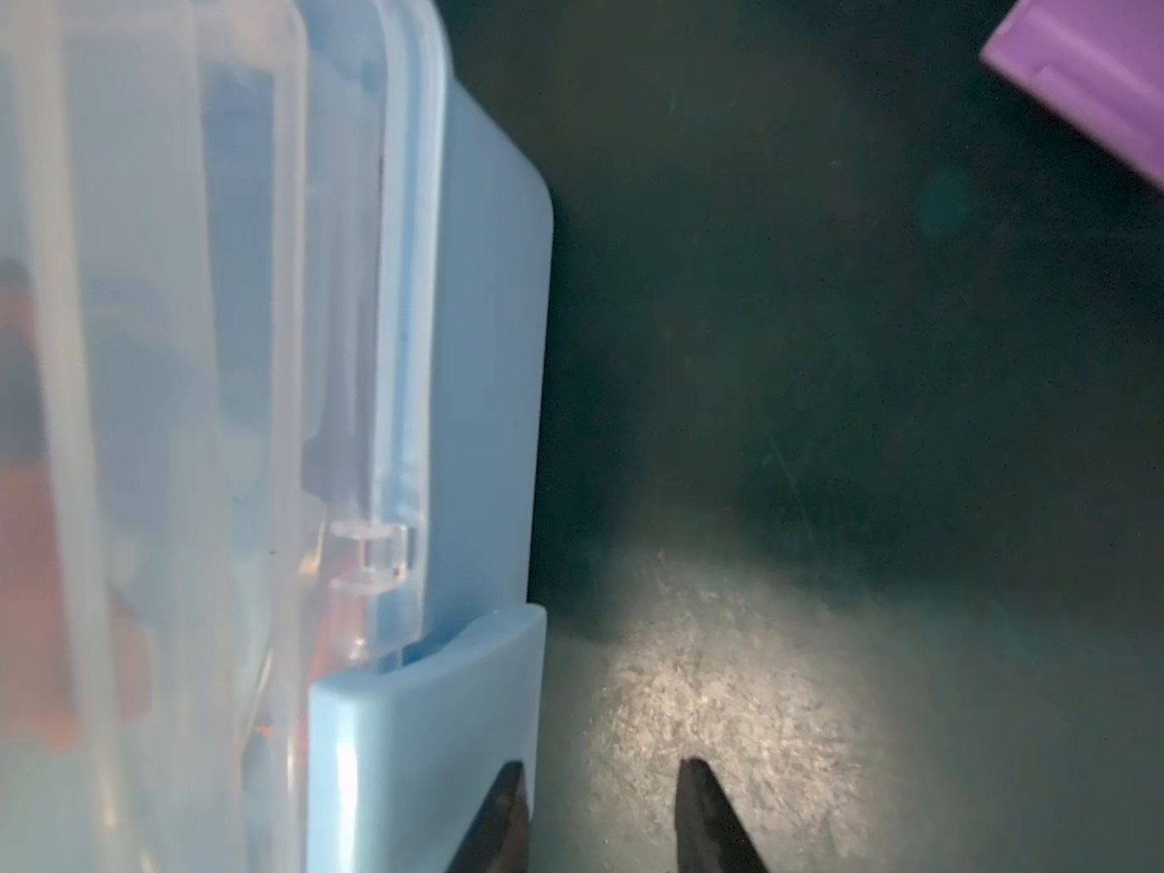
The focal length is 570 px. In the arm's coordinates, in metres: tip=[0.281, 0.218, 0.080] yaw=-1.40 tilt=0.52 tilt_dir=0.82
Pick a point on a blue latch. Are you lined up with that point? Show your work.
Blue latch: pixel (413, 770)
Where the gripper would land: (664, 658)
Error right in the picture: about -0.022 m
Error up in the picture: about 0.009 m, ignoring height (the point only appears below the landing spot because of the viewpoint)
Picture right, in the arm's axes = (cos(yaw), sin(yaw)) = (cos(-1.40), sin(-1.40)) = (0.170, -0.985)
Picture up, in the arm's axes = (-sin(yaw), cos(yaw)) = (0.985, 0.170)
Move = error right * picture right + error up * picture up = -0.022 * (0.170, -0.985) + 0.009 * (0.985, 0.170) = (0.005, 0.023) m
New position = tip + move = (0.281, 0.218) + (0.005, 0.023) = (0.286, 0.241) m
Length of the move = sqrt(0.005^2 + 0.023^2) = 0.024 m
Lined up (within 0.02 m)? 0.024 >= 0.02, so no
